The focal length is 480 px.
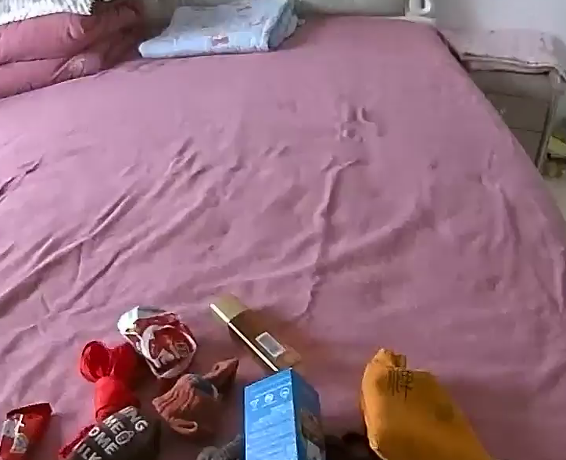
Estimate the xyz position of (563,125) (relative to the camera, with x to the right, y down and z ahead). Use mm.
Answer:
(1244, -534, 1883)

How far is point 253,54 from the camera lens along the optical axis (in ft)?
4.511

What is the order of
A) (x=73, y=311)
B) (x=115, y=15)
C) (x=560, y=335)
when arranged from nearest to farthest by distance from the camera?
(x=560, y=335), (x=73, y=311), (x=115, y=15)

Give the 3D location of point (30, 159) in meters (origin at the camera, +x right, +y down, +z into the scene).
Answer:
(-0.529, -0.171, 0.919)

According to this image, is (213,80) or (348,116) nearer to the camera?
(348,116)

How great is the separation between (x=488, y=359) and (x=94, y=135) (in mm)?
869

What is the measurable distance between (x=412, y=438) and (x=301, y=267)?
284 millimetres

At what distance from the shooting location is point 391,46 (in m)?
1.391

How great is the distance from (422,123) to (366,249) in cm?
42.6

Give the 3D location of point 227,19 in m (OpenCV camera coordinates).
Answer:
(-0.192, -0.752, 1.574)

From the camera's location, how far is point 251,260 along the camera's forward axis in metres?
0.570

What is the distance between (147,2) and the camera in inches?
68.35

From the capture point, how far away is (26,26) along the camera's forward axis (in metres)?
1.327

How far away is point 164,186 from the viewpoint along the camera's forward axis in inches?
29.08

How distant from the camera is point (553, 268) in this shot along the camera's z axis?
0.541 meters

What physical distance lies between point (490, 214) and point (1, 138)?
1128 millimetres

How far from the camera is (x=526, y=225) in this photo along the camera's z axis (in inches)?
24.08

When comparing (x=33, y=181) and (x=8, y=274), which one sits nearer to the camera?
(x=8, y=274)

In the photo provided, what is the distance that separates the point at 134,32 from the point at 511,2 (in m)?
1.493

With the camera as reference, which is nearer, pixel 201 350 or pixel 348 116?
pixel 201 350

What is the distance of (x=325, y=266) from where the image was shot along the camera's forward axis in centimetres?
55.0

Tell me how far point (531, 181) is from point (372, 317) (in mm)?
427

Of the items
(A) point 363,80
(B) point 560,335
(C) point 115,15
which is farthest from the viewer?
(C) point 115,15
